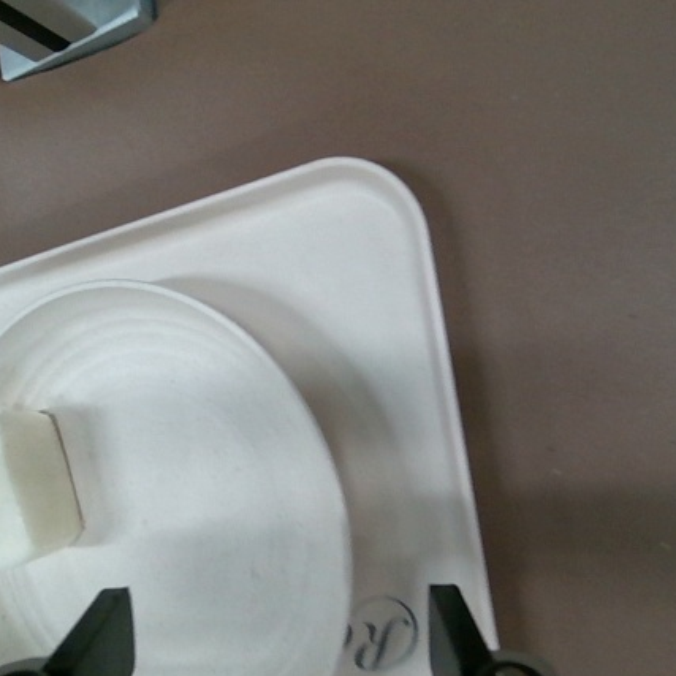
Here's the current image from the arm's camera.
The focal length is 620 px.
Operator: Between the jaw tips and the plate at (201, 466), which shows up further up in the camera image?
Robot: The plate at (201, 466) is further up in the camera image.
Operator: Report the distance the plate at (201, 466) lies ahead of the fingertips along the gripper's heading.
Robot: I'd say 88 mm.
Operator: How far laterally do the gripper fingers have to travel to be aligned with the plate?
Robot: About 37 mm to the left.
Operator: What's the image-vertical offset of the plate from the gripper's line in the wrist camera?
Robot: It's 16 mm up.
